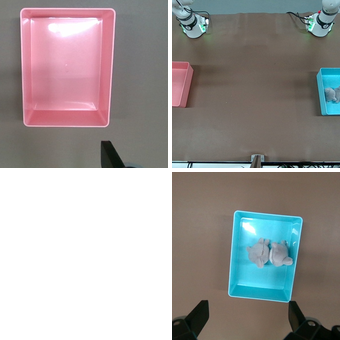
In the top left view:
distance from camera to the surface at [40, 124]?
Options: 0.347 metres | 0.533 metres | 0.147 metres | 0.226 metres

0.533 metres

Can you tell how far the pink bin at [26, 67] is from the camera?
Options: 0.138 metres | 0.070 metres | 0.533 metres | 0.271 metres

0.533 metres

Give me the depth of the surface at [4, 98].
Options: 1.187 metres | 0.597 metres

0.597 metres

